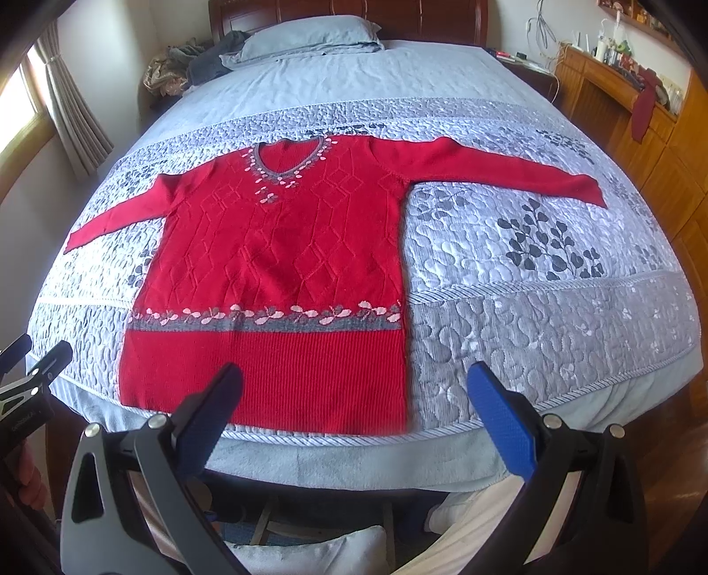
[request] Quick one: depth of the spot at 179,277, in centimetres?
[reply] Around 34.7 centimetres.
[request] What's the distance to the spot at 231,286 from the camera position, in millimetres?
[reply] The spot at 231,286 sits about 332 millimetres away.
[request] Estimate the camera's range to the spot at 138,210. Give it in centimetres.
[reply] Looks like 45.9 centimetres.
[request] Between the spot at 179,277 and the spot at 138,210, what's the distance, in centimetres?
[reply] roughly 30.8 centimetres
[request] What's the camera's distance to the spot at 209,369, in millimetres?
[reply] Around 276 millimetres.
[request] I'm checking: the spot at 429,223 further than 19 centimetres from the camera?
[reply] yep
